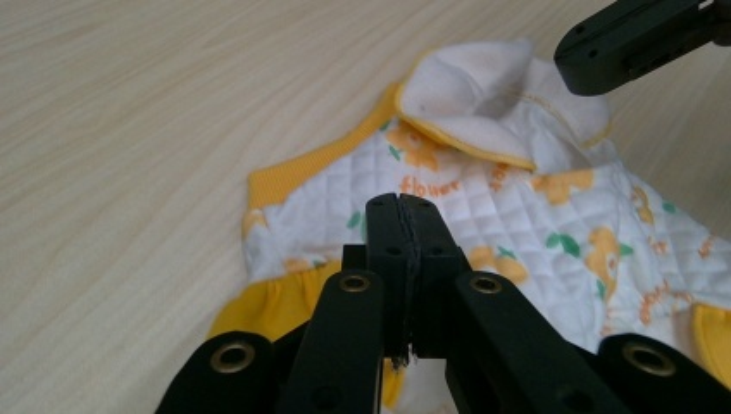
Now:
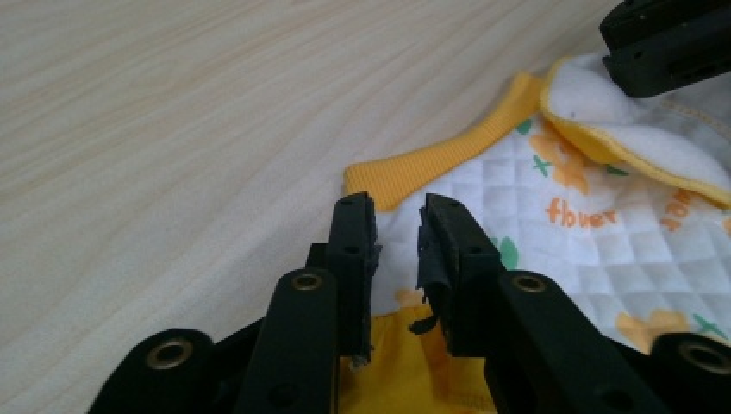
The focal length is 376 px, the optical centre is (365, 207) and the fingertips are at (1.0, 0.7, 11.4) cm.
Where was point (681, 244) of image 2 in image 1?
[501, 199]
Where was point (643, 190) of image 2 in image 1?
[479, 163]
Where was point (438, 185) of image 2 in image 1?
[317, 178]
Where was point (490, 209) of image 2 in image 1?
[355, 191]
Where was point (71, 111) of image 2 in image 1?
[17, 154]
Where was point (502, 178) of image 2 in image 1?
[365, 166]
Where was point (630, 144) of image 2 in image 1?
[453, 131]
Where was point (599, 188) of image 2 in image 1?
[447, 165]
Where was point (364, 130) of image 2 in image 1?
[266, 143]
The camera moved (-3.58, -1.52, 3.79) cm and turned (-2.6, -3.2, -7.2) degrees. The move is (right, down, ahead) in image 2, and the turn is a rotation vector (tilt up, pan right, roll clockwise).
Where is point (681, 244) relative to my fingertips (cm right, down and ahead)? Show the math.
Match in image 1: (501, 199)
Lens distortion: small
Without the rotation = (501, 199) rotated by (2.6, 3.2, 7.2) degrees = (526, 200)
Parallax in x = 526 - 681 = -155 px
Pixels from centre = 526 - 365 = 161 px
Depth = (focal length * move right - pixels from centre * move ahead) / parallax = (376 * (-3.58) - 161 * 3.79) / (-155) = (-1346.08 - 610.19) / (-155) = -1956.27 / (-155) = 12.6 cm
Right of the camera = (x - centre x) * depth / focal length = (681 - 365) * 12.6 / 376 = 10.6 cm
Down from the camera = (y - centre y) * depth / focal length = (244 - 207) * 12.6 / 376 = 1.2 cm
From the fingertips = (right, down, depth) - fingertips = (10.6, 1.2, 12.6) - (1.0, 0.7, 11.4) = (9.6, 0.5, 1.2) cm
Is that point where the fingertips would close? no
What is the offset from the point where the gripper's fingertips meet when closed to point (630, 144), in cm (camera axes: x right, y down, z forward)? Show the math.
Match in image 1: (453, 131)
Lens distortion: small
Without the rotation = (453, 131) rotated by (2.6, 3.2, 7.2) degrees = (487, 125)
Parallax in x = 487 - 630 = -143 px
Pixels from centre = 487 - 365 = 122 px
Depth = (focal length * move right - pixels from centre * move ahead) / parallax = (376 * (-3.58) - 122 * 3.79) / (-143) = (-1346.08 - 462.38) / (-143) = -1808.46 / (-143) = 12.6 cm
Right of the camera = (x - centre x) * depth / focal length = (630 - 365) * 12.6 / 376 = 8.9 cm
Down from the camera = (y - centre y) * depth / focal length = (144 - 207) * 12.6 / 376 = -2.1 cm
From the fingertips = (right, down, depth) - fingertips = (8.9, -2.1, 12.6) - (1.0, 0.7, 11.4) = (7.9, -2.8, 1.2) cm
Is that point where the fingertips would close? no
